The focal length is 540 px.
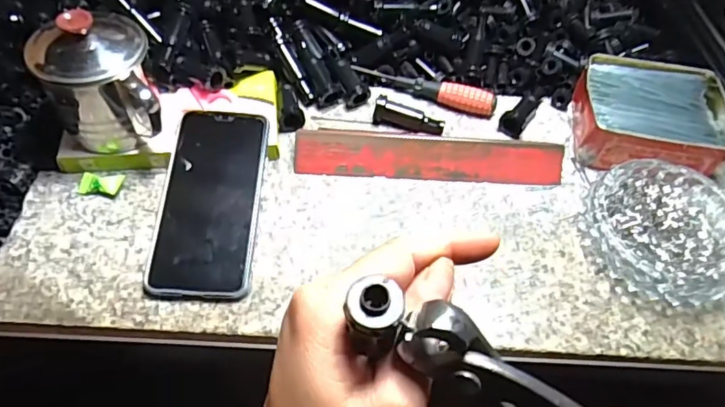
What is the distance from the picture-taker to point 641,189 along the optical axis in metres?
0.454

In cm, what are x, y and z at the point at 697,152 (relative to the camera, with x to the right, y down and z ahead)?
(29.4, -4.4, 46.2)

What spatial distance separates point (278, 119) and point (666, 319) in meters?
0.358

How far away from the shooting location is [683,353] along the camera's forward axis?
1.270 ft

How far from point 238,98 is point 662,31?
1.429 feet

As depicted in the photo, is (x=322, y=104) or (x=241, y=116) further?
(x=322, y=104)

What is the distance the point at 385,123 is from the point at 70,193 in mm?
276

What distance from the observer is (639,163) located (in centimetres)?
46.0

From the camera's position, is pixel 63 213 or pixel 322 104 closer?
pixel 63 213

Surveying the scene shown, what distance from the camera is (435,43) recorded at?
540 mm

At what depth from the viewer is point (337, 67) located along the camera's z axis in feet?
1.708

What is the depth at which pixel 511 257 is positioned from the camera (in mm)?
427

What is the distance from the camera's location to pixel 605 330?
0.396 metres

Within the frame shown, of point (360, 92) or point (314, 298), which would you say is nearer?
point (314, 298)

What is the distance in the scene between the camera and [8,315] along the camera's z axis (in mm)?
387

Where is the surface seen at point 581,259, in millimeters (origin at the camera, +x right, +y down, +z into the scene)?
(178, 45, 430)

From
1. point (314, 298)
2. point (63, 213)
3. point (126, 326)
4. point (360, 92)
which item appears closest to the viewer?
point (314, 298)

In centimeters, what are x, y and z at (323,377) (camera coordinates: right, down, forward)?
(-1.3, 5.8, 17.7)

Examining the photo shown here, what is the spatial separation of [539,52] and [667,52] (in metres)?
0.136

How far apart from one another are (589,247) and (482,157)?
0.379 ft

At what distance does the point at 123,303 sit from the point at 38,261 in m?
0.080

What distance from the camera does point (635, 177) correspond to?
45.7 centimetres

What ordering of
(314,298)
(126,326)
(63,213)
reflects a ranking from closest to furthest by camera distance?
(314,298) < (126,326) < (63,213)
